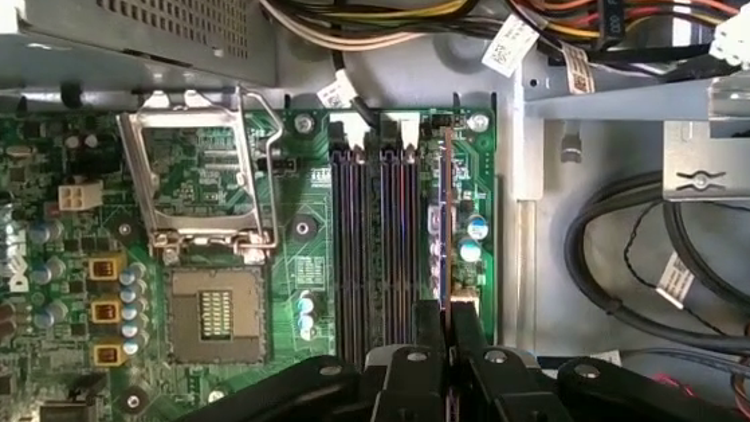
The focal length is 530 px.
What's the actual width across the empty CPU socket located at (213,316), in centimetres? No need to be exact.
4 cm
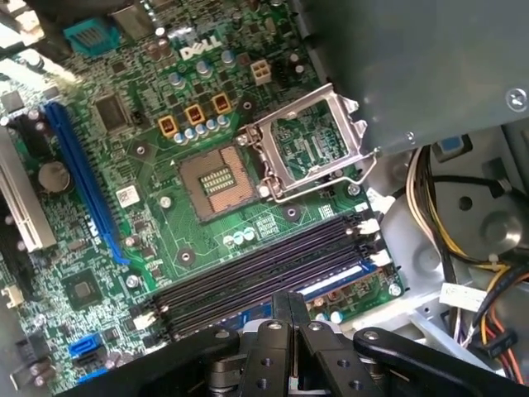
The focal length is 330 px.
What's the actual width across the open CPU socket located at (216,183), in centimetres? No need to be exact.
4 cm
